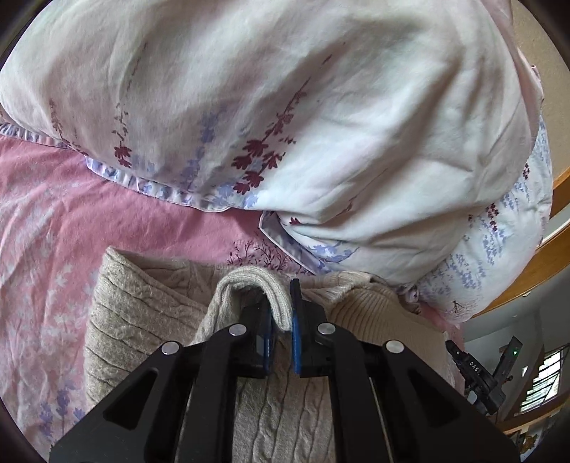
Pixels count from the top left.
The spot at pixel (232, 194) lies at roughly 11 cm from the camera.
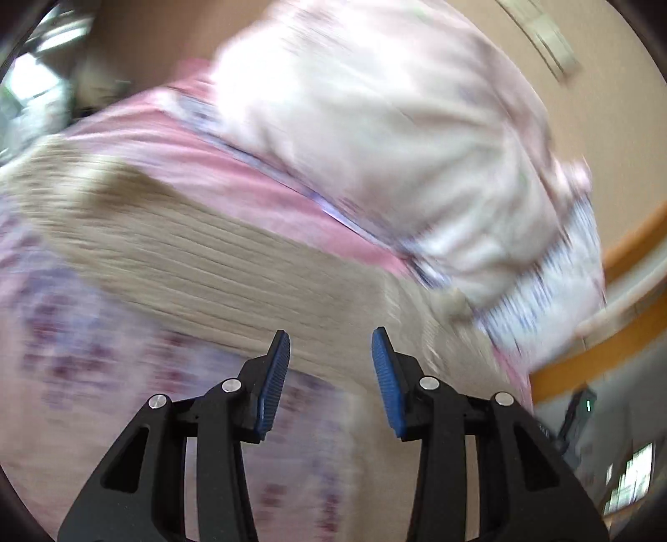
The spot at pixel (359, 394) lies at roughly 22 cm from the camera.
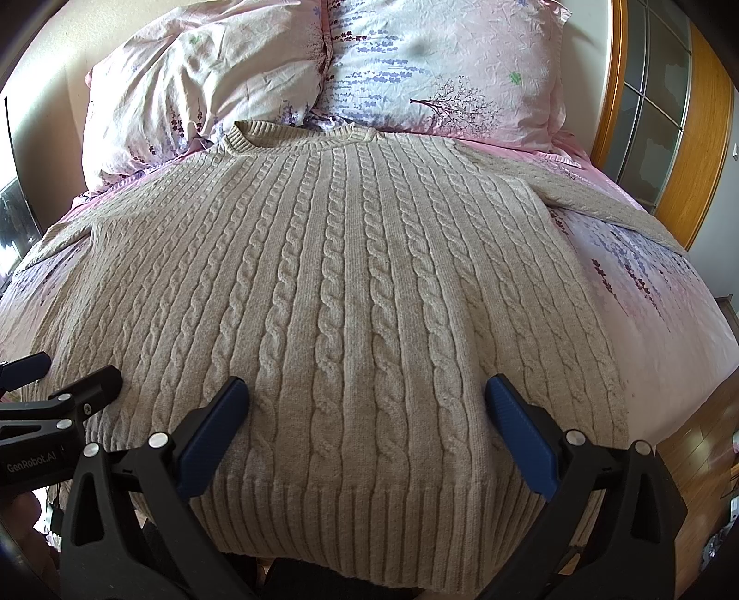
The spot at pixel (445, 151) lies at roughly 30 cm from the camera.
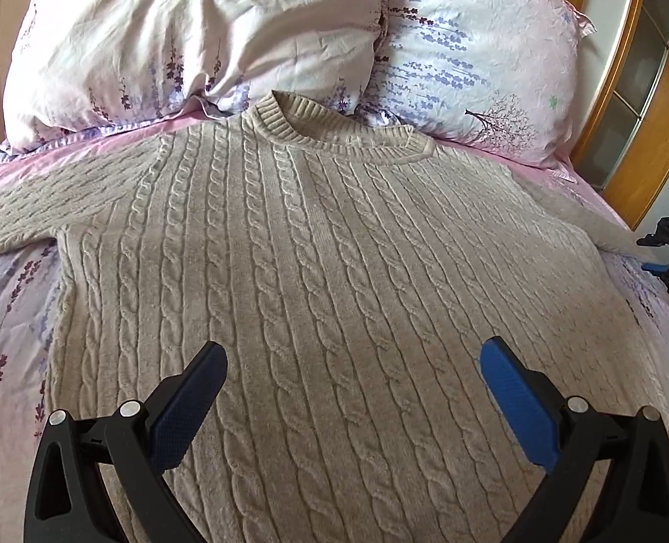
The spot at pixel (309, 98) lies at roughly 30 cm from the camera.
